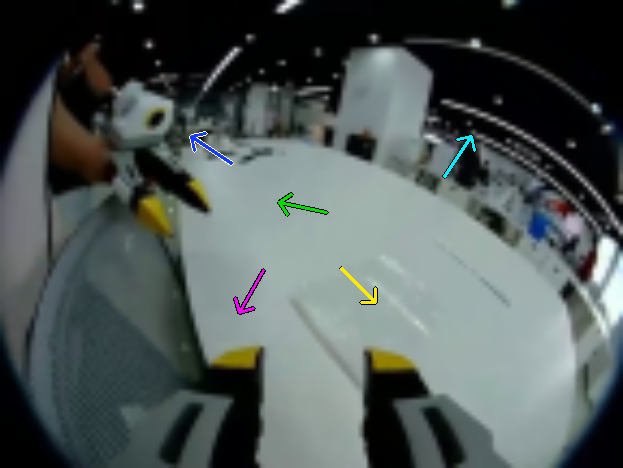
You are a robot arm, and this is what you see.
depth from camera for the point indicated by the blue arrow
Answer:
approximately 4048 millimetres
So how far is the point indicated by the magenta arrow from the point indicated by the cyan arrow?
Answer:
approximately 6467 millimetres
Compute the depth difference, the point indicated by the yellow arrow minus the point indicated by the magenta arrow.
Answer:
approximately 51 millimetres
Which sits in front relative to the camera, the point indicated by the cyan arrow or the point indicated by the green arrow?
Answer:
the point indicated by the green arrow
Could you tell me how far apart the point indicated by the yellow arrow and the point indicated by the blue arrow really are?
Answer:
approximately 5813 millimetres
